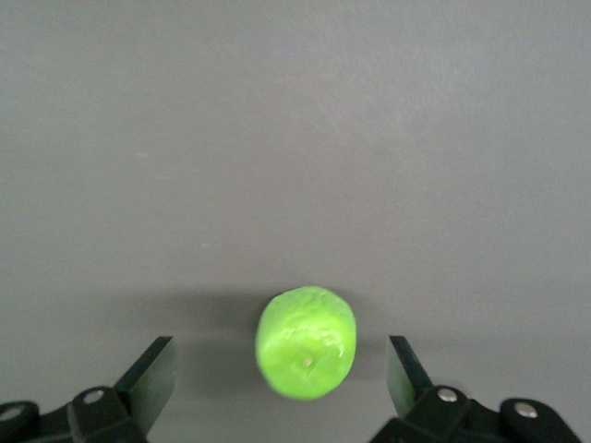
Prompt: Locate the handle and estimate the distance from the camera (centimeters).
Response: I don't see a handle.

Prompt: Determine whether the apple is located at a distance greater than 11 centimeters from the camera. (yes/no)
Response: Yes.

